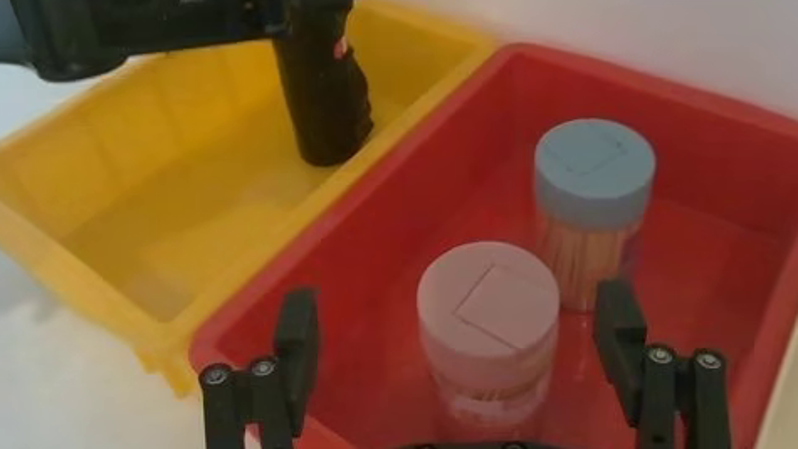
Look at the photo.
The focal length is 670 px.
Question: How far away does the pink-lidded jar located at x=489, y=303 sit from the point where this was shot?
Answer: About 228 millimetres.

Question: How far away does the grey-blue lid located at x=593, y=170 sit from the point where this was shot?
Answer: About 273 millimetres.

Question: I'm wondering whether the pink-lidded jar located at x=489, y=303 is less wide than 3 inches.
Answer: Yep.

